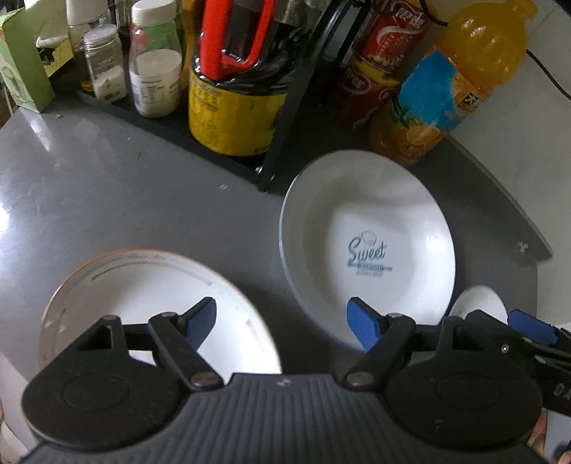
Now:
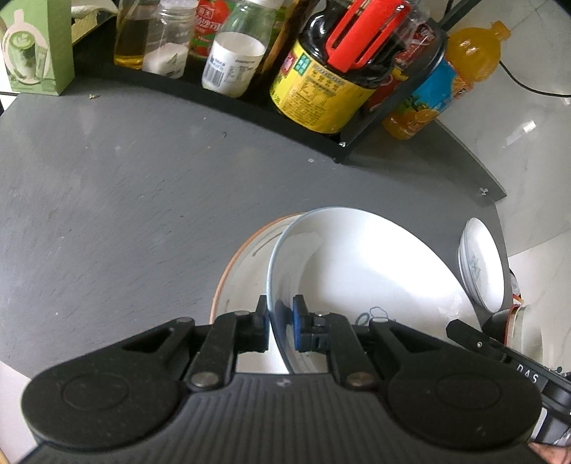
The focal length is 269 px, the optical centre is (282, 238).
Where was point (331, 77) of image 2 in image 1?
[205, 89]
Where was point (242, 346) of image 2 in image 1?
on the gripper
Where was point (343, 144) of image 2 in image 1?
[260, 168]
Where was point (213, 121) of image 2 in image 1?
[134, 141]
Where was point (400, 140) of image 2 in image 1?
hidden
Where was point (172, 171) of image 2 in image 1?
[82, 189]
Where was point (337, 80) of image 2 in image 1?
[212, 90]
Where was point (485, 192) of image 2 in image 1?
[524, 248]
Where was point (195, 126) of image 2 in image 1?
[116, 147]
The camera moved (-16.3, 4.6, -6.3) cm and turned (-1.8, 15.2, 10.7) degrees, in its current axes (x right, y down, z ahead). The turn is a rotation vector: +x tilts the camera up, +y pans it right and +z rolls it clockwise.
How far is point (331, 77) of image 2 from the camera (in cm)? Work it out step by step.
Same point in image 1: (205, 89)
Lens distortion: too large to triangulate
Depth ≈ 20.9 cm
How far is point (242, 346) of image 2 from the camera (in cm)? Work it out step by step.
Same point in image 1: it moves with the camera, so can't triangulate
Depth ≈ 10.1 cm
